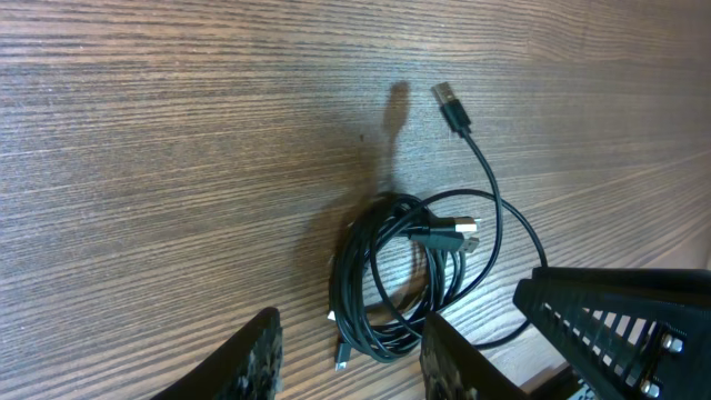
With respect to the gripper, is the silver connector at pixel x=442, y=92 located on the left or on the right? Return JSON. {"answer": "right"}
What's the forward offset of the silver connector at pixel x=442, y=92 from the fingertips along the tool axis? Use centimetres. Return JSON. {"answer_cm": 16.9}
